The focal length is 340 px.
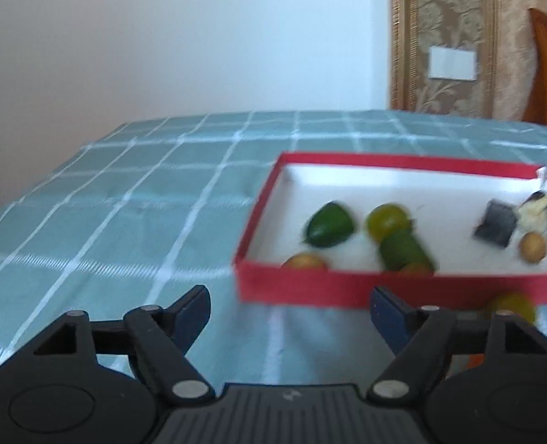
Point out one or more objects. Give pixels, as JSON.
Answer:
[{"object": "loose fruit", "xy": [511, 307]}]

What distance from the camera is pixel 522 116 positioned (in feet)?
3.26

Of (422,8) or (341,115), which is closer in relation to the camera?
(341,115)

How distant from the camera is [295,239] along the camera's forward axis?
0.28 meters

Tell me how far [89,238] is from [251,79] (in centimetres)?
67.0

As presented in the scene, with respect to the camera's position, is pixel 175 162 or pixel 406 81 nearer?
pixel 175 162

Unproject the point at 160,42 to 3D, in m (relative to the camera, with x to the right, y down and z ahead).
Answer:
(-0.289, -0.443, 0.737)

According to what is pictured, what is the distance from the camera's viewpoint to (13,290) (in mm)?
226

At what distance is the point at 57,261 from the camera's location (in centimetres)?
26.2

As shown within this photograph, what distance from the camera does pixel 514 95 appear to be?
946 millimetres

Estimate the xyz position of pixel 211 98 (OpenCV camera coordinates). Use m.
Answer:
(-0.162, -0.317, 0.835)

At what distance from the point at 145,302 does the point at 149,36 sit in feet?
2.47

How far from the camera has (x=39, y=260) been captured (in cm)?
26.3

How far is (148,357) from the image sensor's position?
7.2 cm

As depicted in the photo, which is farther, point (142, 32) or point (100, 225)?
point (142, 32)

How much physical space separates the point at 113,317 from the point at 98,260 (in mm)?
76

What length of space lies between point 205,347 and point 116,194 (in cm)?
25.2

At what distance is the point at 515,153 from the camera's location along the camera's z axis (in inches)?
17.21
